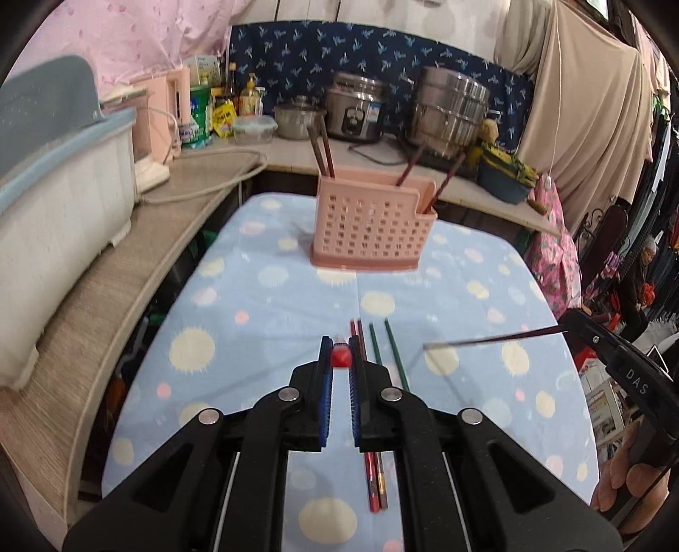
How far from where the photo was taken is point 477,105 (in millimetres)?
651

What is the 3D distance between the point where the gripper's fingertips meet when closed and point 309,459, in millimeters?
169

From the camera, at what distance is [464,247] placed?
533mm

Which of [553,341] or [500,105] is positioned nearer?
[553,341]

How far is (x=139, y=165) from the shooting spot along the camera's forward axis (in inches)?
15.20

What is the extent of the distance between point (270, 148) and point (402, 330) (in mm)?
676

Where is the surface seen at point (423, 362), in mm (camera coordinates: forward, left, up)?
(311, -107, -112)

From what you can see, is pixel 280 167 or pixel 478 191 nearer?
pixel 280 167

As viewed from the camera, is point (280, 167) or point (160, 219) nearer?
point (160, 219)

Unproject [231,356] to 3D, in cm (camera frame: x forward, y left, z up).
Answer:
(27.9, 12.9, -9.6)

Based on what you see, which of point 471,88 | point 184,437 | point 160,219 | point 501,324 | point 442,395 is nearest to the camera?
point 184,437

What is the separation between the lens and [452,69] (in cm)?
82.9

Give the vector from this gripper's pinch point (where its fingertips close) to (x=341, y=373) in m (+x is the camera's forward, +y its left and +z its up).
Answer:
(0.159, -0.001, -0.079)

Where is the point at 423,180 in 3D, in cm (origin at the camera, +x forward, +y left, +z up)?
(39.4, -13.6, 15.6)

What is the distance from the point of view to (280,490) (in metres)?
0.041

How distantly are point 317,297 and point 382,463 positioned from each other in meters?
0.234

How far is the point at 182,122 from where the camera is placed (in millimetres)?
470

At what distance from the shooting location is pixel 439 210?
0.795m

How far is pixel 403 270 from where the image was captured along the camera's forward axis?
43.9 centimetres

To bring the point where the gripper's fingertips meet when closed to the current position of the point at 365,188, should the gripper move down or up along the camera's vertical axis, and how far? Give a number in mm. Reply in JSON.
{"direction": "up", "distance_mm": 149}

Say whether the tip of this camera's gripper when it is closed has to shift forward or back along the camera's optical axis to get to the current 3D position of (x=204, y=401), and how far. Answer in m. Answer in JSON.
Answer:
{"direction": "forward", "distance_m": 0.100}

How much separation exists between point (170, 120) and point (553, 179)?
1606 millimetres

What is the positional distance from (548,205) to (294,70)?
4.221 feet

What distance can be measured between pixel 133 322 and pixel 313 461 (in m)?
0.245

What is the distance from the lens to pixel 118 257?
0.882 feet

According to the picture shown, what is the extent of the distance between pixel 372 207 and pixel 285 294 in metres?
0.172

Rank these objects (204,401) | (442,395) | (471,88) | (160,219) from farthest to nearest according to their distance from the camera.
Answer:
(471,88), (160,219), (442,395), (204,401)
